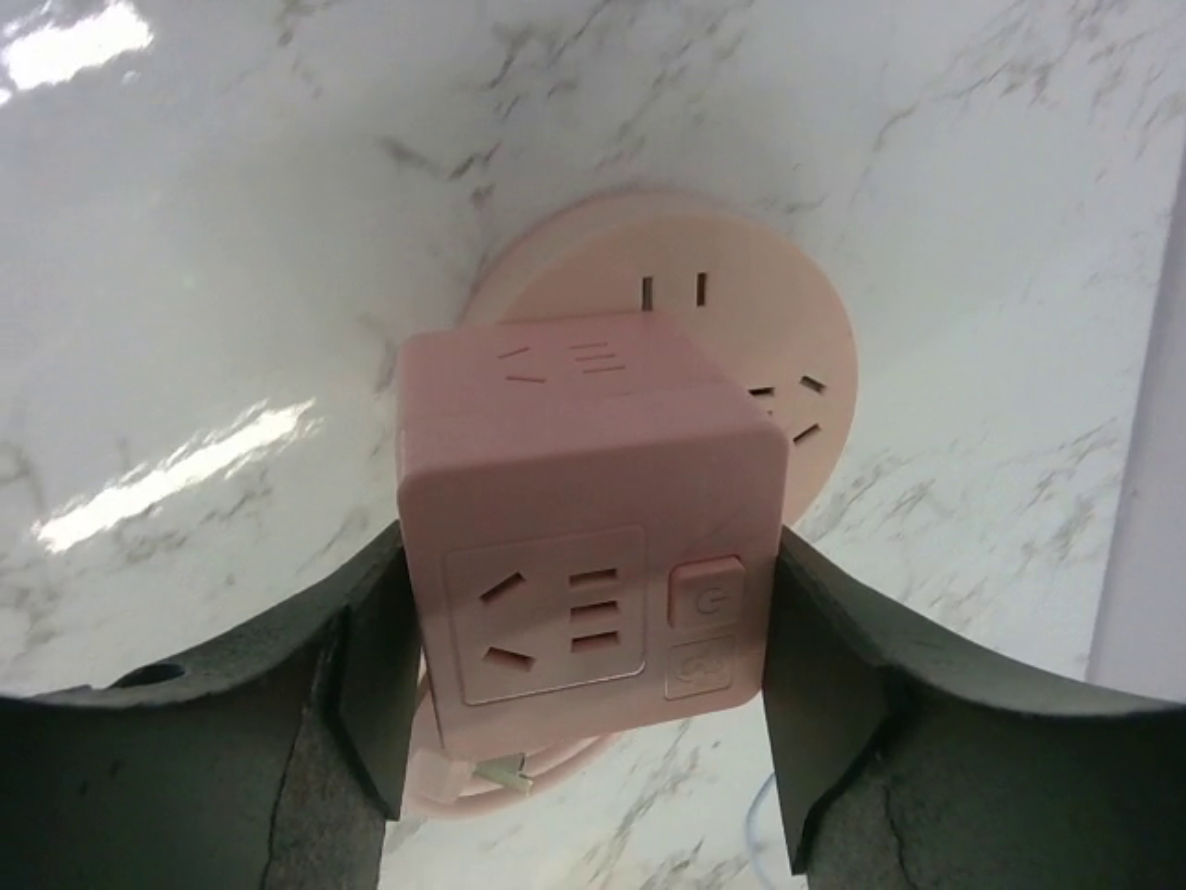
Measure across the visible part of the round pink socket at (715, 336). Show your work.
True size ≈ 9.3 cm
Edge pixels: (536, 226), (852, 420)
Apparent size = √((852 - 536)² + (420 - 226)²) = 371 px
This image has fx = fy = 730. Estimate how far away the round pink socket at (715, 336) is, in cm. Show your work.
Distance from the camera = focal length · true size / apparent size = 730 · 9.3 / 371 = 18.3 cm
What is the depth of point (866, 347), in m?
0.231
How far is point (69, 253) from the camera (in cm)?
14.0
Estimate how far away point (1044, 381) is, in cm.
27.5
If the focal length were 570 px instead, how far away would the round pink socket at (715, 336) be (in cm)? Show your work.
Distance from the camera = focal length · true size / apparent size = 570 · 9.3 / 371 = 14.3 cm
